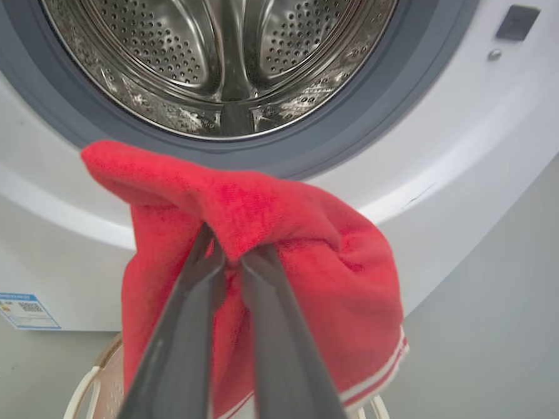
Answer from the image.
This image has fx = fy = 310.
What distance separates the point at (242, 16) from the camera? Answer in inches.
Answer: 20.6 in
What's the camera's distance to the point at (191, 3)? Answer in inches.
Answer: 19.5 in
How far away from the viewer does the point at (126, 180) sit? Answer in inches.
Answer: 3.2 in
Depth to the point at (543, 265), please. Answer in inches.
Answer: 29.4 in
The point at (352, 159) or the point at (255, 42): which one is nearer the camera?
Answer: The point at (352, 159)
For this image, determine the depth of the point at (147, 46). Answer in inches.
Answer: 21.1 in
